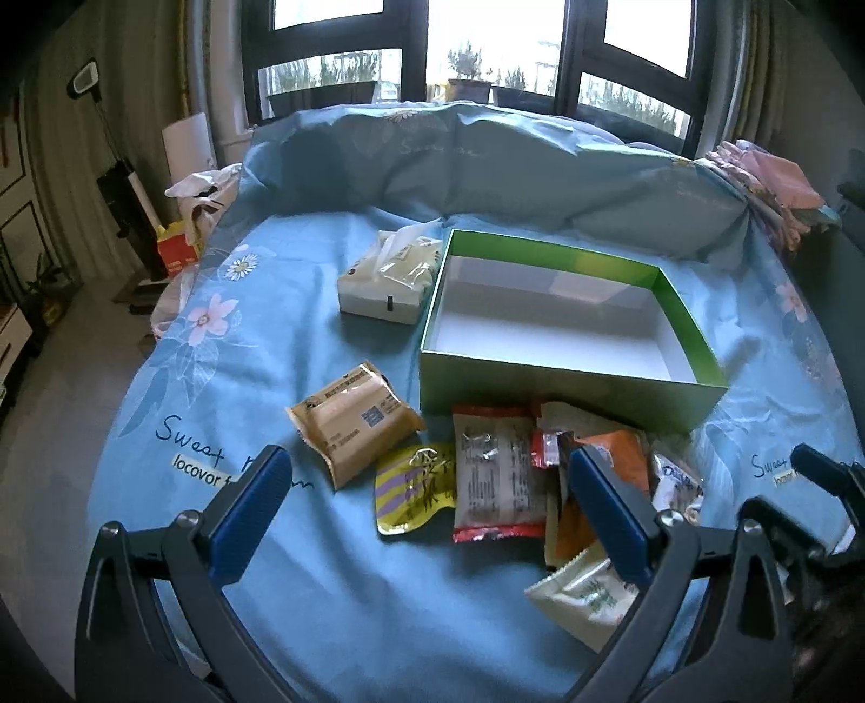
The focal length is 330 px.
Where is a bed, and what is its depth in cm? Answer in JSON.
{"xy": [379, 584], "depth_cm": 16.9}
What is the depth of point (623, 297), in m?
0.38
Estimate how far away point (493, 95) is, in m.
1.00
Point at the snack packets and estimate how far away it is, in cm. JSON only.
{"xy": [498, 476], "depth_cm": 20.0}
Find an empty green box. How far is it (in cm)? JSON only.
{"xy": [563, 373], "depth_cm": 21.6}
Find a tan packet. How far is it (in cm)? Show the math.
Position in the image: (354, 425)
Opposite edges: (333, 382), (380, 457)
Apparent size = √((380 - 333)² + (457 - 382)²) = 89 px
Real size ≈ 6.8 cm
Distance from the camera = focal length · real size / apparent size = 330 · 6.8 / 89 = 25.2 cm
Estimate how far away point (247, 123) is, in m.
0.93
